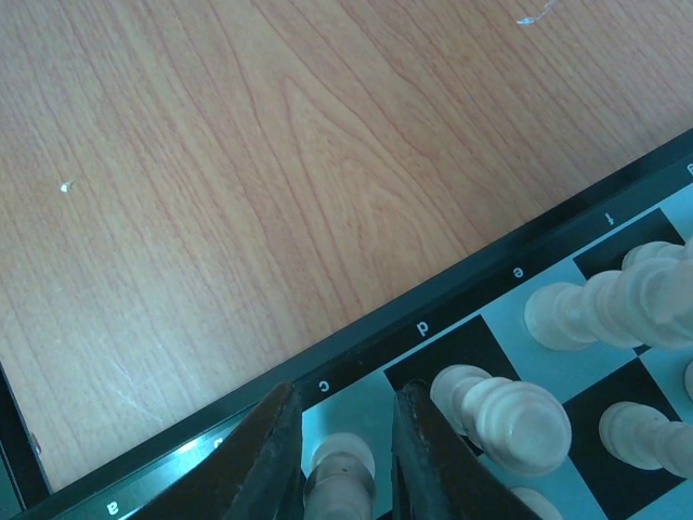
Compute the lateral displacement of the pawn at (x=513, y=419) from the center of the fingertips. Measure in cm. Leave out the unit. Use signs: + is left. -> -2.7
